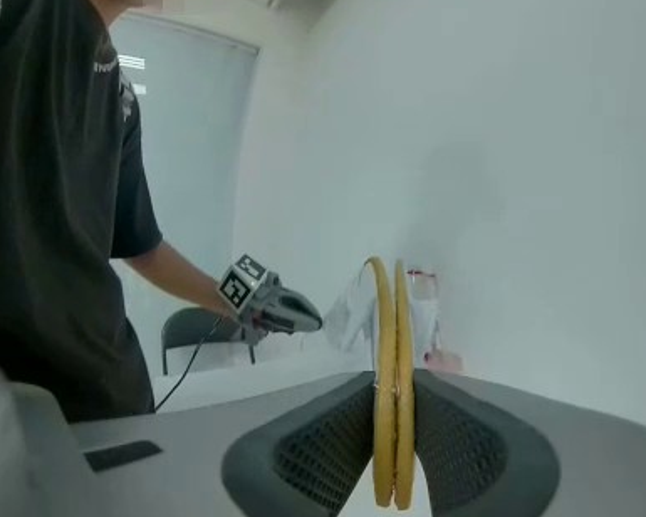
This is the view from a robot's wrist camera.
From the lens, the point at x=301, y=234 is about 118.1 cm away.
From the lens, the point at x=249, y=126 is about 143.6 cm away.
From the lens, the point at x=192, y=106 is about 132.1 cm away.
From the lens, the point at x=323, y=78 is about 114.0 cm away.
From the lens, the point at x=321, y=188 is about 104.6 cm away.
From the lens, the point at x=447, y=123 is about 51.0 cm away.
